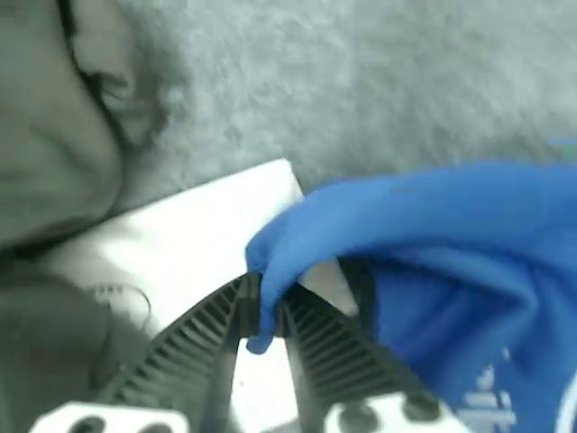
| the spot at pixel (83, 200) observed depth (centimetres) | 11.1 |
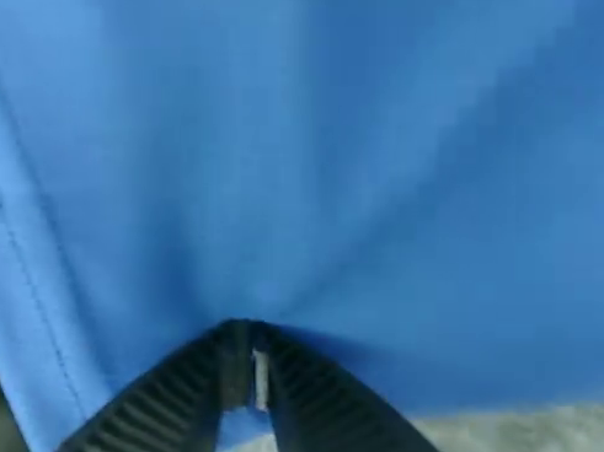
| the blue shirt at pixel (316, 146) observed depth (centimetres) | 10.9 |
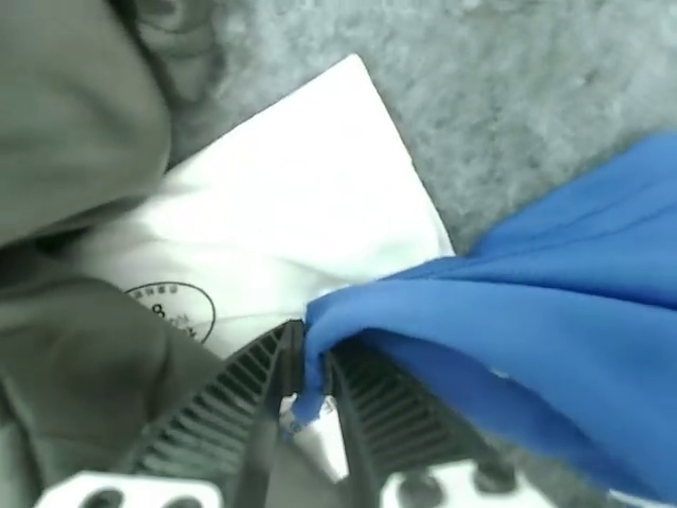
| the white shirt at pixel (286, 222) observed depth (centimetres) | 11.6 |
